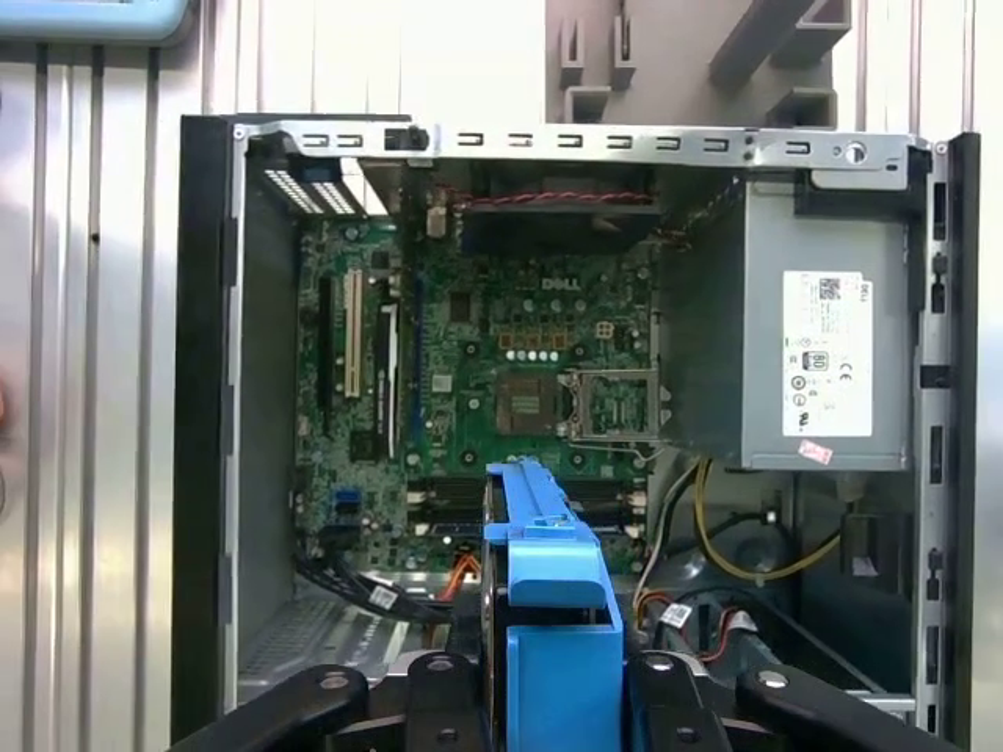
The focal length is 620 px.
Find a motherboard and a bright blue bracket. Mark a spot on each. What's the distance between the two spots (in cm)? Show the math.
Motherboard: pixel (450, 361), depth ≈ 43.3 cm
Bright blue bracket: pixel (566, 669), depth ≈ 11.4 cm
Difference in the image plane ≈ 8.3 cm
Depth difference = 43.3 - 11.4 = 31.9 cm
Straight-line distance = √(difference in the image plane² + depth difference²) = √(8.3² + 31.9²) = 33.0 cm
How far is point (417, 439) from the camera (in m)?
0.43
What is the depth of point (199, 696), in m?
0.27
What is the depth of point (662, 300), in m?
0.43
